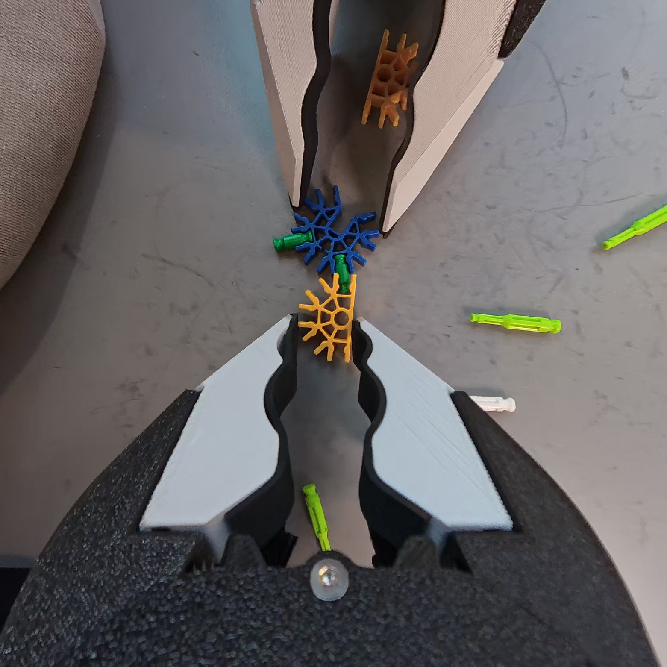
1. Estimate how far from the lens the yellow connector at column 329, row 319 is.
6.1 in from the camera.
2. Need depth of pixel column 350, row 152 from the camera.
6.4 in or so.
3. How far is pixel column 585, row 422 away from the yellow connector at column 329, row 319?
4.8 in or so.
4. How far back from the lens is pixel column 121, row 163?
Close to 6.5 in.
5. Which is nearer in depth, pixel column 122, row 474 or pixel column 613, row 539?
Looks like pixel column 122, row 474.
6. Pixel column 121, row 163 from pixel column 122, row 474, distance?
I'd say 6.0 in.
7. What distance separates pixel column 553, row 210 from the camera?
Around 6.2 in.
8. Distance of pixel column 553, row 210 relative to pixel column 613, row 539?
Roughly 5.9 in.
